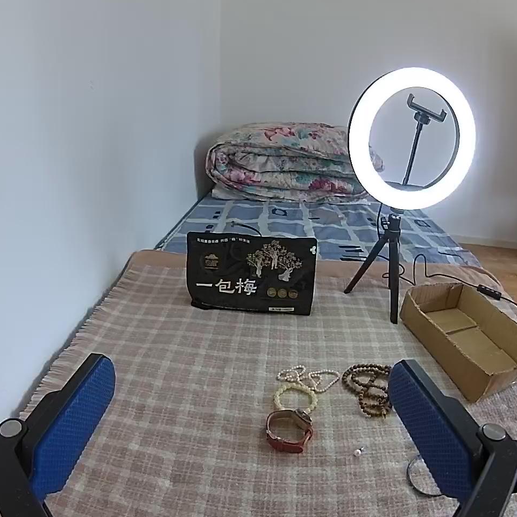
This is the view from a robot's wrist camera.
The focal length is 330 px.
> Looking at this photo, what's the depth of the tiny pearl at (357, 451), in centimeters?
Roughly 34.0 centimeters.
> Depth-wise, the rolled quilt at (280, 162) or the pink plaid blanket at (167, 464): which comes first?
That's the pink plaid blanket.
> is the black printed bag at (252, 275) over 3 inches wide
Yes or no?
Yes.
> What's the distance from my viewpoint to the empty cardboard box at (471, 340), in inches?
It's roughly 20.1 inches from the lens.
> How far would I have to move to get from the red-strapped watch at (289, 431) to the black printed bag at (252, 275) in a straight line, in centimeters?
roughly 29.9 centimeters
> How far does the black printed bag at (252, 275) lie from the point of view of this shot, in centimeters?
60.6 centimeters.
